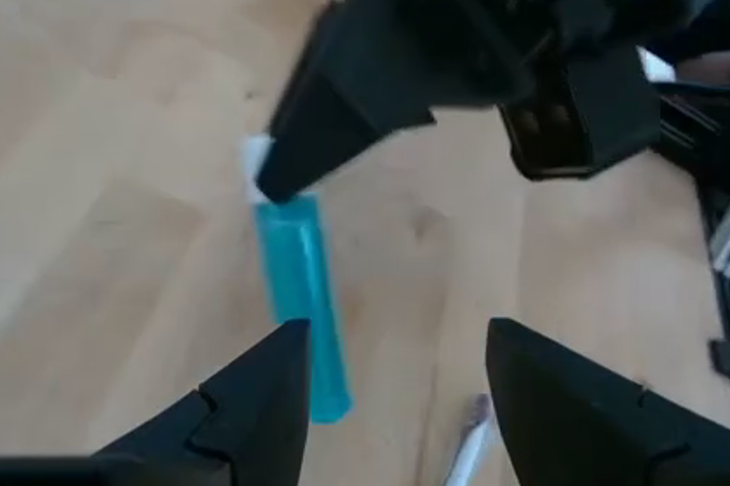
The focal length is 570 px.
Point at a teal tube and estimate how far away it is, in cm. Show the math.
Position in the image: (291, 232)
Edge pixels: (274, 316), (331, 306)
Size in the image = sqrt((331 - 274)**2 + (316 - 306)**2) = 58 px
Real size ~ 1.8 cm
Distance = focal length * real size / size in the image = 570 * 1.8 / 58 = 17.7 cm
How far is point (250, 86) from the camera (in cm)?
34.2
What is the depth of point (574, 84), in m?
0.189
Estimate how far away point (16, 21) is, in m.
0.294
